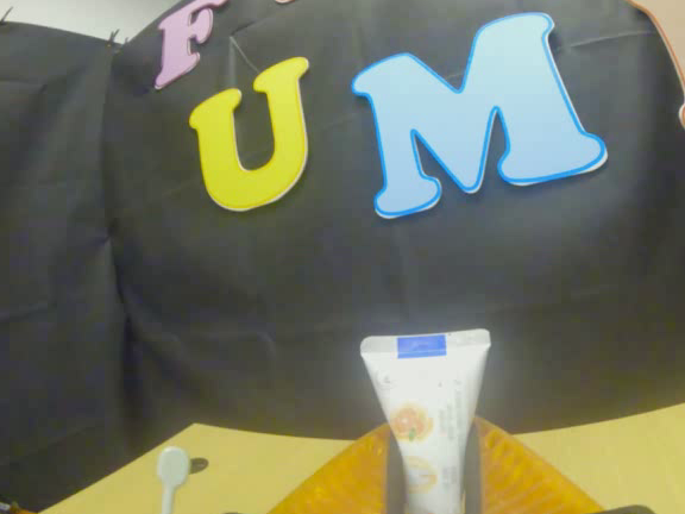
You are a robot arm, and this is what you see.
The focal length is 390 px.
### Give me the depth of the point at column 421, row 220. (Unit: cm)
about 54.7cm

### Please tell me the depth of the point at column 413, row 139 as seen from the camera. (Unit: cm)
about 55.2cm

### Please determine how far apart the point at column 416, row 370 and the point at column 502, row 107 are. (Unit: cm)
about 48.8cm

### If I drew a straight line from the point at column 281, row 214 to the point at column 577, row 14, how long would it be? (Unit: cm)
about 63.2cm

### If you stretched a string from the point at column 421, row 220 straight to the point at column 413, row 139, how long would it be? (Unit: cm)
about 14.4cm

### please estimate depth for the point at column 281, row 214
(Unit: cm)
about 68.5cm

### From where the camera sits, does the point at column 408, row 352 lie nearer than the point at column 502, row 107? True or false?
true

